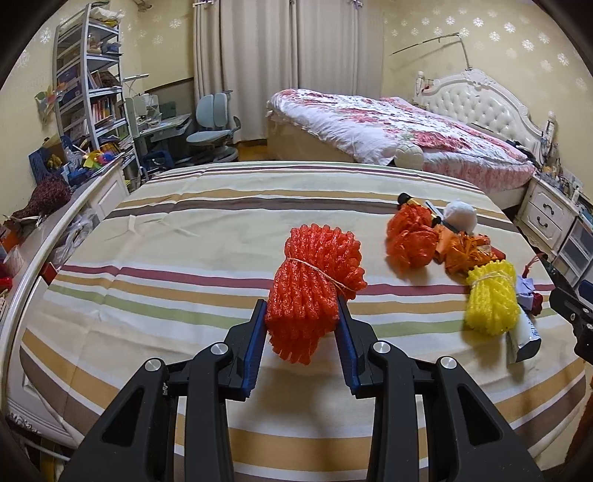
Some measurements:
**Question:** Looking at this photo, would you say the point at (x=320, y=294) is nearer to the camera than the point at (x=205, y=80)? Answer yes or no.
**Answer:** Yes

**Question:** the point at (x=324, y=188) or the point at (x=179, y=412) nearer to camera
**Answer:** The point at (x=179, y=412)

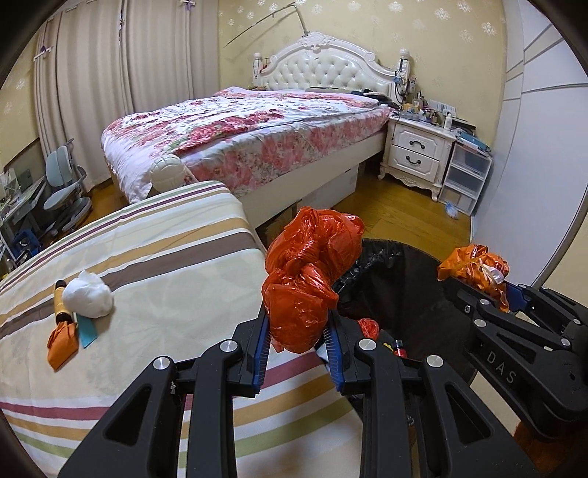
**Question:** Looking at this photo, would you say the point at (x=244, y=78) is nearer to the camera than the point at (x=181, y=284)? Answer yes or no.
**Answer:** No

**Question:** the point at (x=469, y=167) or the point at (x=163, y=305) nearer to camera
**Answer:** The point at (x=163, y=305)

